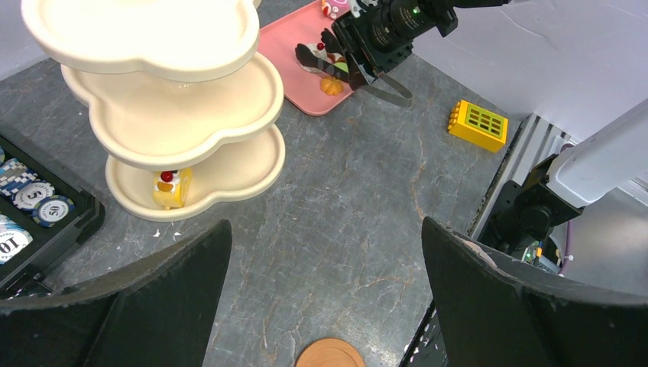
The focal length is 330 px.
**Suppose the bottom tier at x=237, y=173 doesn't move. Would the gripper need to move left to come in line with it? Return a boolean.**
True

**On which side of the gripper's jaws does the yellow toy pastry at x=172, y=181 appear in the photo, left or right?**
left

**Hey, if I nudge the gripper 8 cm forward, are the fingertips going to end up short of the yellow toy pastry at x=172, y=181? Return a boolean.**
True

